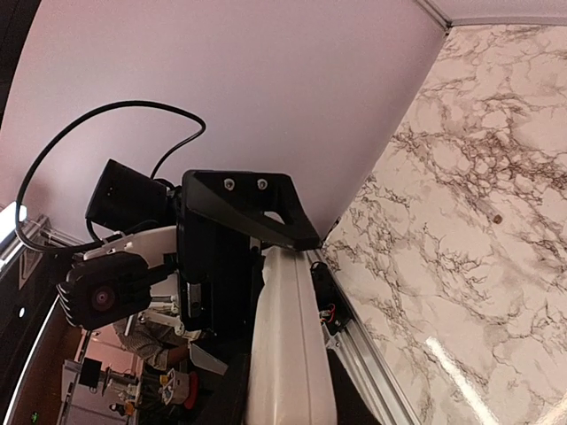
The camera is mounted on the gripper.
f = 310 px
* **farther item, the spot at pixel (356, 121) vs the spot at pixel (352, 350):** spot at pixel (356, 121)
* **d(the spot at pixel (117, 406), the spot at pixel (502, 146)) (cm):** 399.2
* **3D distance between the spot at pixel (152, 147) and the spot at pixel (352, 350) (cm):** 62.5
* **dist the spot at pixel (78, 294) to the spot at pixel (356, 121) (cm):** 72.2
